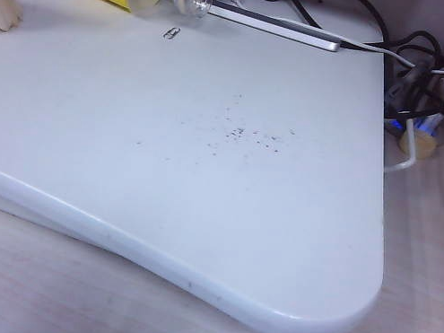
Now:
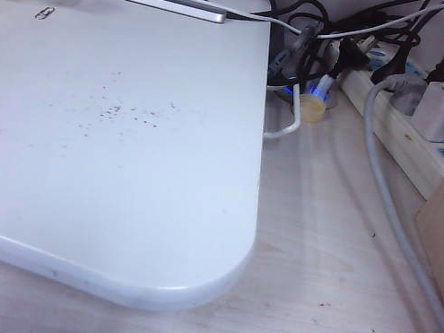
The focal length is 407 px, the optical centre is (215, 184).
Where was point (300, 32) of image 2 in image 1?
[414, 66]
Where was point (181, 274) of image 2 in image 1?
[310, 305]
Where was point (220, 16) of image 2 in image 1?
[334, 45]
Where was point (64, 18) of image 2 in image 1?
[188, 39]
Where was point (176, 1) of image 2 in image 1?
[290, 27]
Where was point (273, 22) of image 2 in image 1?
[386, 54]
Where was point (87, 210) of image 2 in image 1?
[219, 228]
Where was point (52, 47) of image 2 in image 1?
[180, 66]
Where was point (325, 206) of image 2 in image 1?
[435, 251]
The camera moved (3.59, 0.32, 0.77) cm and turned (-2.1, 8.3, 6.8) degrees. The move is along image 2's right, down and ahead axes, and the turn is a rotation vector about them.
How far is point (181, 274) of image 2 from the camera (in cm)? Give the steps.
Same point in image 1: (310, 305)
Lens distortion: small
Corrected for the turn = (310, 305) rotated by (2.1, -8.3, -6.8) degrees = (261, 278)
Shift in x = 261 − 181 = 80 px
Pixels from centre = 261 − 215 = 46 px
Depth = (focal length × move right − pixels from centre × move ahead) ÷ shift = (407 × 3.59 − 46 × 0.77) ÷ 80 = (1461.13 − 35.42) ÷ 80 = 1425.71 ÷ 80 = 17.8 cm
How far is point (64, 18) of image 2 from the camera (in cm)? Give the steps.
Same point in image 1: (188, 39)
Lens distortion: small
Corrected for the turn = (188, 39) rotated by (2.1, -8.3, -6.8) degrees = (108, 26)
Shift in x = 108 − 64 = 44 px
Pixels from centre = 108 − 215 = -107 px
Depth = (focal length × move right − pixels from centre × move ahead) ÷ shift = (407 × 3.59 − (-107) × 0.77) ÷ 44 = (1461.13 − (-82.39)) ÷ 44 = 1543.52 ÷ 44 = 35.1 cm
